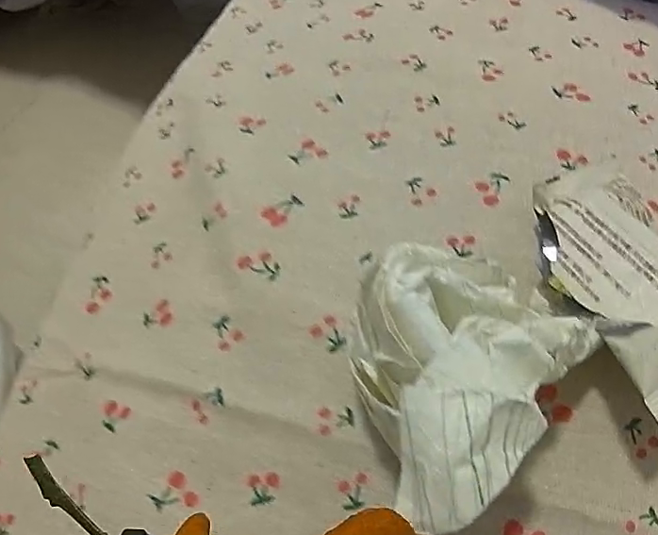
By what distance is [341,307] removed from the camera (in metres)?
0.208

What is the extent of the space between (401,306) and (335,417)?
5.2 cm

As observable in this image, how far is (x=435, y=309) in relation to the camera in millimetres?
153

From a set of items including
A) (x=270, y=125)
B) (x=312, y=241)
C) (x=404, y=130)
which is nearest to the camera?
(x=312, y=241)

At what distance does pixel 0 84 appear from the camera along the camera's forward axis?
1043 mm

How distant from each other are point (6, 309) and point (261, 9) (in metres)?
0.534

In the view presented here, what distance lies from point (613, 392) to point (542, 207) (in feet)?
0.234

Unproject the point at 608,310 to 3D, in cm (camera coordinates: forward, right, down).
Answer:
(16.8, 8.8, 1.0)

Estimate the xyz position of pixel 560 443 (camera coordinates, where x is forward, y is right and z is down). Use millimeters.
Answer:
(167, 74, 52)

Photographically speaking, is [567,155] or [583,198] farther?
[567,155]

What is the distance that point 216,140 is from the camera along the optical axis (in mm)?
281

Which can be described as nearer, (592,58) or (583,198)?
(583,198)

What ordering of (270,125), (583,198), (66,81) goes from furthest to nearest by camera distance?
1. (66,81)
2. (270,125)
3. (583,198)

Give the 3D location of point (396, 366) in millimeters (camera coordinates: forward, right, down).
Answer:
(153, 18, 26)

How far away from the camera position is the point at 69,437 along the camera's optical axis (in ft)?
0.671

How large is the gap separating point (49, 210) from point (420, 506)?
77.4cm

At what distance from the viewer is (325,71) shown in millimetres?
292

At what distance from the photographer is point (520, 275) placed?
204mm

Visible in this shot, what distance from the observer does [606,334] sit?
16.1cm

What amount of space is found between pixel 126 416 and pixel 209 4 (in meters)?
0.882

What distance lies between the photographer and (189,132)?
294mm

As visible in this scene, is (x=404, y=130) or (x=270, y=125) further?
(x=270, y=125)

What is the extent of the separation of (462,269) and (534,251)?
0.048 metres
